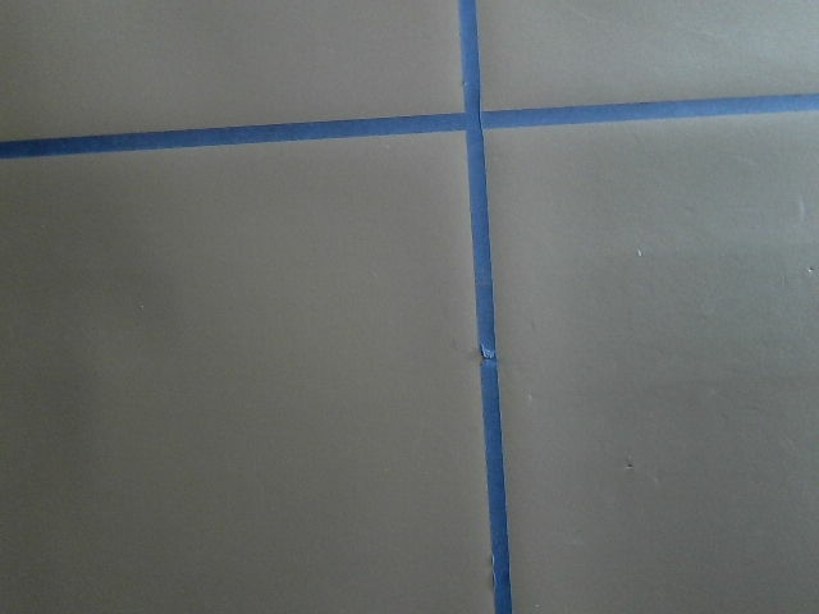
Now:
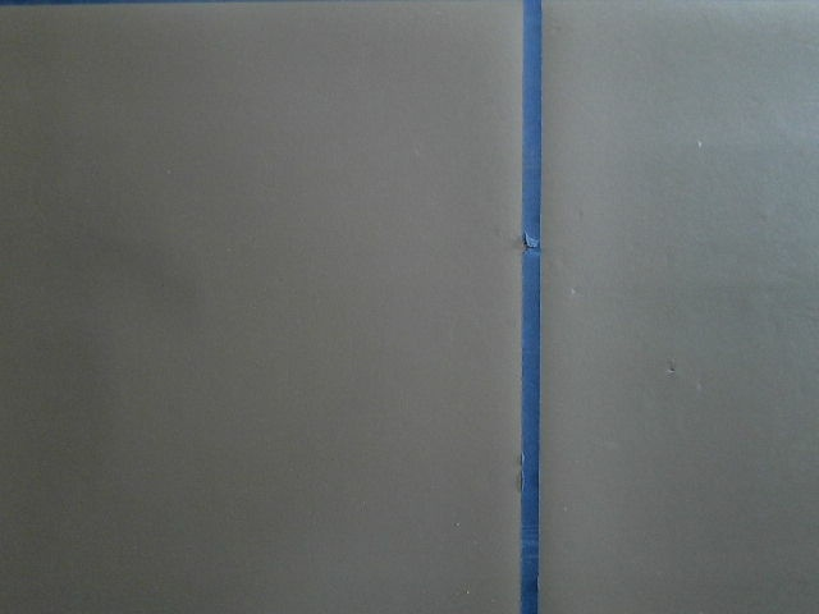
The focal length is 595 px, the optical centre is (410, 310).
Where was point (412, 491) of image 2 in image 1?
[389, 597]
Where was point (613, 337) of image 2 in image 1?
[571, 438]
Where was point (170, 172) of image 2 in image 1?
[145, 306]
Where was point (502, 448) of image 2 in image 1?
[473, 550]
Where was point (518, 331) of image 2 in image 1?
[481, 438]
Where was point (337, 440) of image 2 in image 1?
[314, 552]
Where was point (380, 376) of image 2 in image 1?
[352, 488]
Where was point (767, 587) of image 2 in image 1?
out of view
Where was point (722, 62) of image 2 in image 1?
[655, 176]
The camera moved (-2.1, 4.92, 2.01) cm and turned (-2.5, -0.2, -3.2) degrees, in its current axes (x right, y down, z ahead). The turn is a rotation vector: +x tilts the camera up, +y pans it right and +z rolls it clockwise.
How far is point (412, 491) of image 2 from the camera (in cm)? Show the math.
Match in image 1: (389, 597)
Lens distortion: small
Corrected for the turn = (389, 597) rotated by (2.5, 0.2, 3.2) degrees = (377, 564)
Disparity in y = 564 - 491 = 73 px
Pixels from centre = 564 - 310 = 254 px
Depth = (focal length * move down - pixels from centre * move ahead) / disparity = (595 * 4.92 - 254 * 2.01) / 73 = (2927.4 - 510.54) / 73 = 2416.86 / 73 = 33.1 cm
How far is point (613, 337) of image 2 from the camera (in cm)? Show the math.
Match in image 1: (571, 438)
Lens distortion: small
Corrected for the turn = (571, 438) rotated by (2.5, 0.2, 3.2) degrees = (565, 420)
Disparity in y = 420 - 337 = 83 px
Pixels from centre = 420 - 310 = 110 px
Depth = (focal length * move down - pixels from centre * move ahead) / disparity = (595 * 4.92 - 110 * 2.01) / 83 = (2927.4 - 221.1) / 83 = 2706.3 / 83 = 32.6 cm
